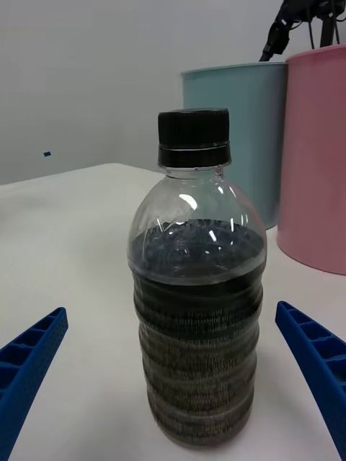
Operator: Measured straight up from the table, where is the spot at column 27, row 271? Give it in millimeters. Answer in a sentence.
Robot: Relative to the table, the height of the spot at column 27, row 271 is 0 millimetres.
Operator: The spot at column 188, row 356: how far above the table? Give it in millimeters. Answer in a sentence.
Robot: The spot at column 188, row 356 is 79 millimetres above the table.
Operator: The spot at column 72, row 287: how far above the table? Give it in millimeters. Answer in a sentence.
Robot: The spot at column 72, row 287 is 0 millimetres above the table.
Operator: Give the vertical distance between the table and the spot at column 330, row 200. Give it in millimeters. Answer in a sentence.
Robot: Relative to the table, the height of the spot at column 330, row 200 is 84 millimetres.
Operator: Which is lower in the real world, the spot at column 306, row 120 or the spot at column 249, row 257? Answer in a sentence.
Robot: Of the spot at column 306, row 120 and the spot at column 249, row 257, the spot at column 249, row 257 is lower.
